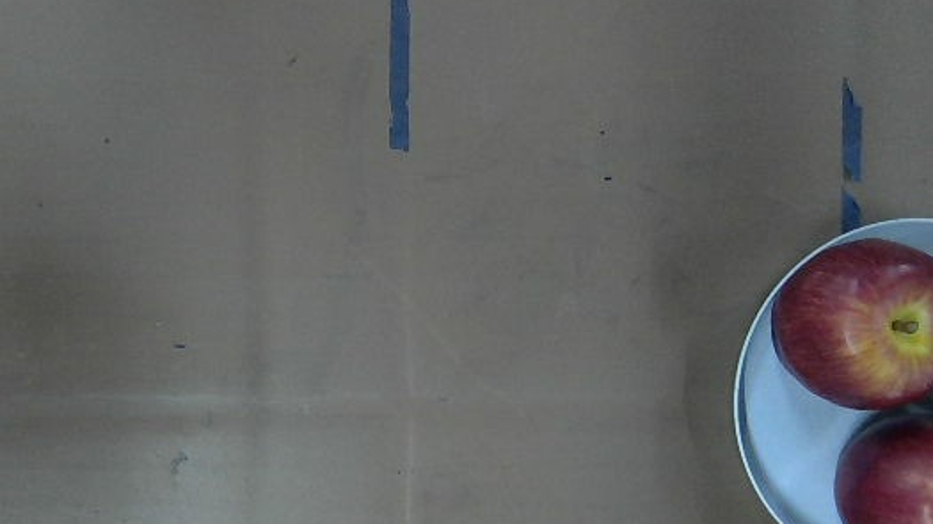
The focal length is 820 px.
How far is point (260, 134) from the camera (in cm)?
42.2
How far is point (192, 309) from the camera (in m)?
0.42
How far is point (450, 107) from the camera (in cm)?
42.2
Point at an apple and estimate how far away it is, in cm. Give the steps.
Position in the image: (857, 308)
Edge pixels: (854, 242), (854, 407)
Size in pixels = 407 - 242 = 165 px
Physical size ≈ 7.5 cm
Distance = focal length · physical size / size in pixels = 820 · 7.5 / 165 = 37.3 cm
